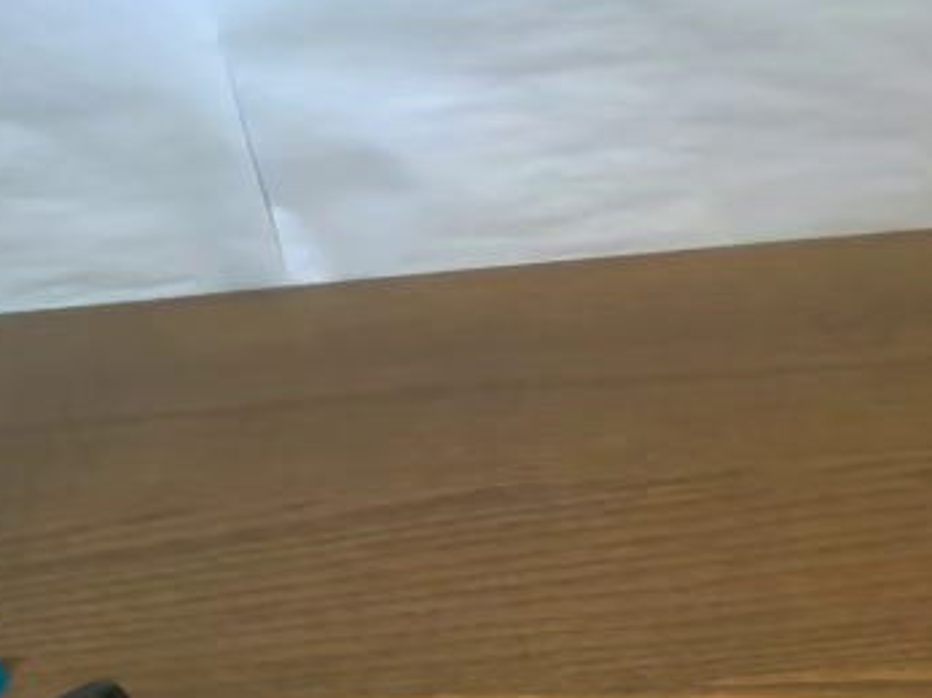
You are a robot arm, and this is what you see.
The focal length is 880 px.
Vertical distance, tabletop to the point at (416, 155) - 83 mm
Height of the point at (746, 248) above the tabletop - 0 mm
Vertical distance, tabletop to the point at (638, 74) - 118 mm
